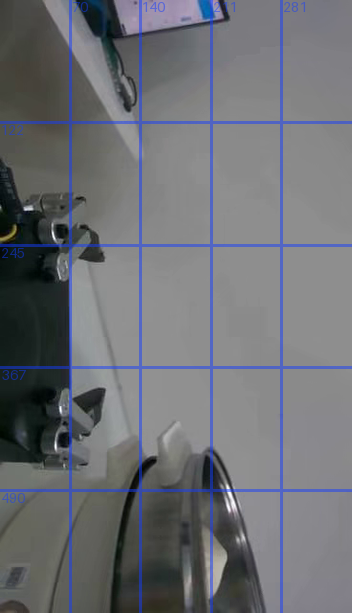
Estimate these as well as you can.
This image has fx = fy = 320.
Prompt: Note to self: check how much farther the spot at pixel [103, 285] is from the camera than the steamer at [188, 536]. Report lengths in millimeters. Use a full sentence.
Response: The range offset of the spot at pixel [103, 285] beyond the steamer at [188, 536] is 487 mm.

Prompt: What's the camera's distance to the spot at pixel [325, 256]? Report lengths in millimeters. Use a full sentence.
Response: The spot at pixel [325, 256] lies at roughly 629 mm from the camera.

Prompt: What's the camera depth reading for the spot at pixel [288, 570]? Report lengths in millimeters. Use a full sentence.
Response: From where the picture was taken, the spot at pixel [288, 570] is about 602 mm away.

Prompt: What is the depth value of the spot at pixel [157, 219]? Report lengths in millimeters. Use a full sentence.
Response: The distance from the camera to the spot at pixel [157, 219] is 711 mm.

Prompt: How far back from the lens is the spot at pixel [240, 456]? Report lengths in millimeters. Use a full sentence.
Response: The depth of the spot at pixel [240, 456] is 639 mm.

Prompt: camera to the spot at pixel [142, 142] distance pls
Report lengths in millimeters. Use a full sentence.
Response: Relative to the camera, the spot at pixel [142, 142] sits at a depth of 729 mm.

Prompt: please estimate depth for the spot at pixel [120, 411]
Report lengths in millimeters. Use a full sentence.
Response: The range from the camera to the spot at pixel [120, 411] is 681 mm.

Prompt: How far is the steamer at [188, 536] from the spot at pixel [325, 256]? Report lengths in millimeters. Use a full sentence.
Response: The segment joining the steamer at [188, 536] and the spot at pixel [325, 256] has a length of 562 mm.

